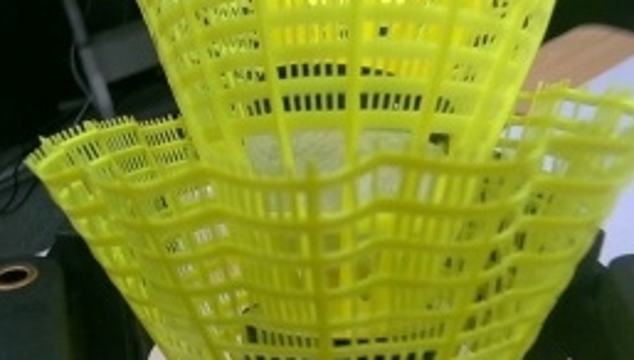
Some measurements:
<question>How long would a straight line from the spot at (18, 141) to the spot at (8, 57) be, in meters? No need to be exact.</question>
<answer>0.3</answer>
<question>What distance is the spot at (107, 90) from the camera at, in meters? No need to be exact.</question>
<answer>1.5</answer>
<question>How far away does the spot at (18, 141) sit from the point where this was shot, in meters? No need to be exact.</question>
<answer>1.6</answer>
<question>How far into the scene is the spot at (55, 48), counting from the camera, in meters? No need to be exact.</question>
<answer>1.5</answer>
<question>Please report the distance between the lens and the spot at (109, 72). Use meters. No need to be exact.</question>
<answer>1.5</answer>
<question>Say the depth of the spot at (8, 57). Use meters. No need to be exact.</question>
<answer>1.4</answer>
